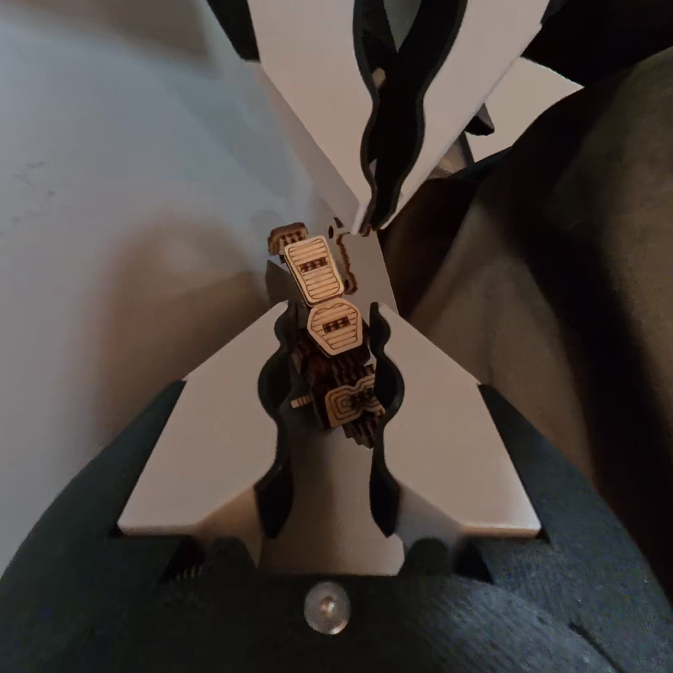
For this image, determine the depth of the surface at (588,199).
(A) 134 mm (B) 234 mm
B
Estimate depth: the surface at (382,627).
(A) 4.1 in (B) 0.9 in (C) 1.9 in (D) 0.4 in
C
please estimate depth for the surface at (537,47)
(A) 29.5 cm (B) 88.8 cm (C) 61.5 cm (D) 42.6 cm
A
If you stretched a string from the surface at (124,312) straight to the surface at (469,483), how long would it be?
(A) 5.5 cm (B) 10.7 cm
B
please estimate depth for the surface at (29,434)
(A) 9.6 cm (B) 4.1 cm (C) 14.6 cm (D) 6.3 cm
A
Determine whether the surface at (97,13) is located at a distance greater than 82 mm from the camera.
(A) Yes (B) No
A
